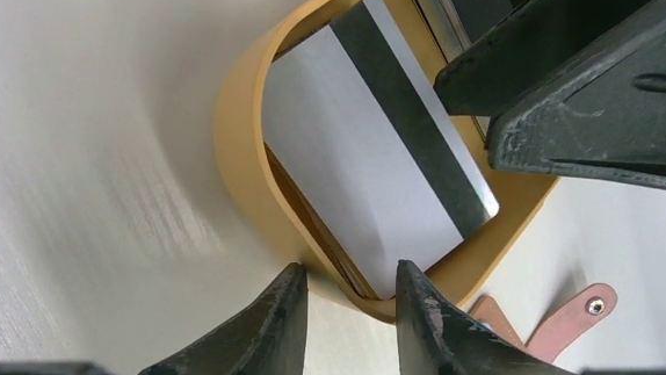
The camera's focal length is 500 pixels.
1. How far is the oval wooden tray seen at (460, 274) in front of your fingers, counting only the direction they point?
1.3 centimetres
2. left or right of the jaws: the oval wooden tray
Options: left | right
right
